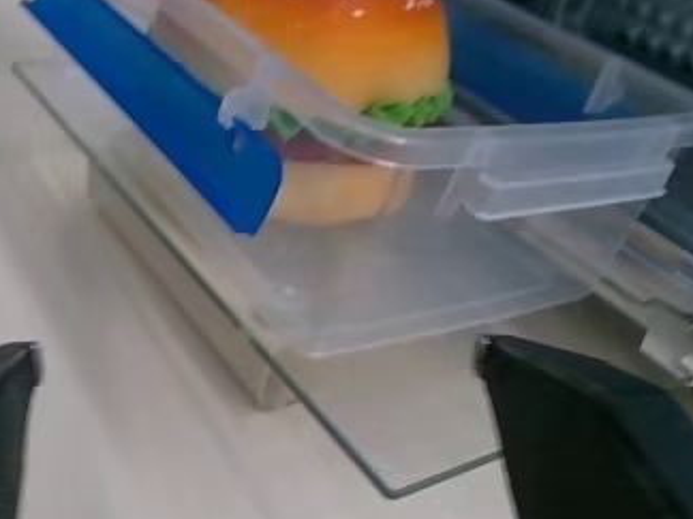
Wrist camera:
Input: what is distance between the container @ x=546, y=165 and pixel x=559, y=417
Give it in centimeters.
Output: 13.8 centimeters
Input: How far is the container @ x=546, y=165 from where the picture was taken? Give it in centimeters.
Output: 21.5 centimeters
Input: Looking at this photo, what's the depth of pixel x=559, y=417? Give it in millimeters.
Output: 85 millimeters
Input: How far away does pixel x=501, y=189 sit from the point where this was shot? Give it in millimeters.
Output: 208 millimeters
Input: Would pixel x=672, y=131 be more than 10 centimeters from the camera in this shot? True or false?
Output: true
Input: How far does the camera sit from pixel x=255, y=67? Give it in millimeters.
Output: 197 millimeters
